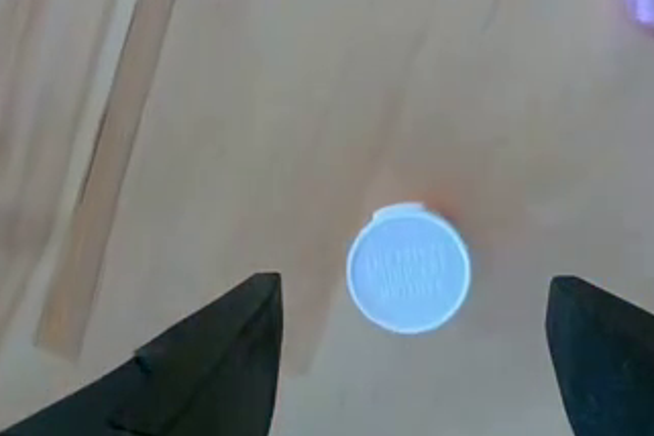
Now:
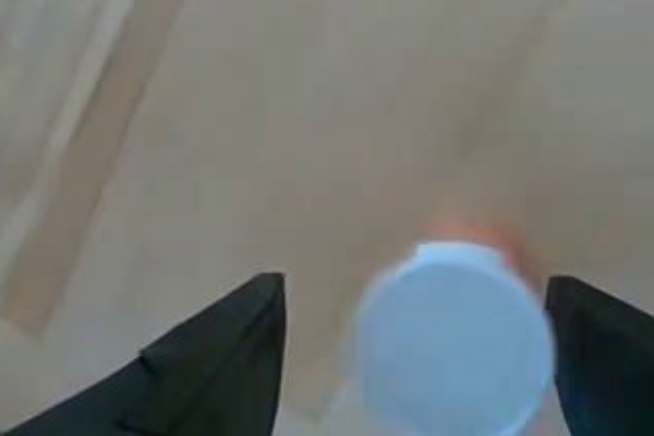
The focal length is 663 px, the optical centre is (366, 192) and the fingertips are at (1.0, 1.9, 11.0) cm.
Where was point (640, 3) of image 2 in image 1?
[479, 34]
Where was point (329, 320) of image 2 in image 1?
[316, 300]
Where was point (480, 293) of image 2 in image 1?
[422, 233]
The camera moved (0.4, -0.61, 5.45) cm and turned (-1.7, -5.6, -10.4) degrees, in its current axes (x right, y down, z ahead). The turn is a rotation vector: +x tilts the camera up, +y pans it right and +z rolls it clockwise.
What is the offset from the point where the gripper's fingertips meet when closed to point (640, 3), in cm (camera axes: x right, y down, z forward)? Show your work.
In image 1: (479, 34)
Lens distortion: small
Without the rotation = (479, 34) rotated by (1.7, 5.6, 10.4) degrees = (577, 39)
Shift in x = 577 − 640 = -63 px
Pixels from centre = 577 − 366 = 211 px
Depth = (focal length × move right − pixels from centre × move ahead) / shift = (663 × 0.4 − 211 × 5.45) / (-63) = (265.2 − 1149.95) / (-63) = -884.75 / (-63) = 14.0 cm
Right of the camera = (x − centre x) × depth / focal length = (640 − 366) × 14.0 / 663 = 5.8 cm
Down from the camera = (y − centre y) × depth / focal length = (3 − 192) × 14.0 / 663 = -4.0 cm
From the fingertips = (right, down, depth) − fingertips = (5.8, -4.0, 14.0) − (1.0, 1.9, 11.0) = (4.8, -5.9, 3.0) cm
Between the fingers? no
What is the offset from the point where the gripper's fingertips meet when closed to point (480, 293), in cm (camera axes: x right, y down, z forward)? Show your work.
In image 1: (422, 233)
Lens distortion: small
Without the rotation = (422, 233) rotated by (1.7, 5.6, 10.4) degrees = (481, 229)
Shift in y = 229 − 293 = -64 px
Pixels from centre = 229 − 192 = 37 px
Depth = (focal length × move down − pixels from centre × move ahead) / shift = (663 × (-0.61) − 37 × 5.45) / (-64) = (-404.43 − 201.65) / (-64) = -606.08 / (-64) = 9.5 cm
Right of the camera = (x − centre x) × depth / focal length = (480 − 366) × 9.5 / 663 = 1.6 cm
Down from the camera = (y − centre y) × depth / focal length = (293 − 192) × 9.5 / 663 = 1.4 cm
From the fingertips = (right, down, depth) − fingertips = (1.6, 1.4, 9.5) − (1.0, 1.9, 11.0) = (0.6, -0.5, -1.5) cm
Between the fingers? yes
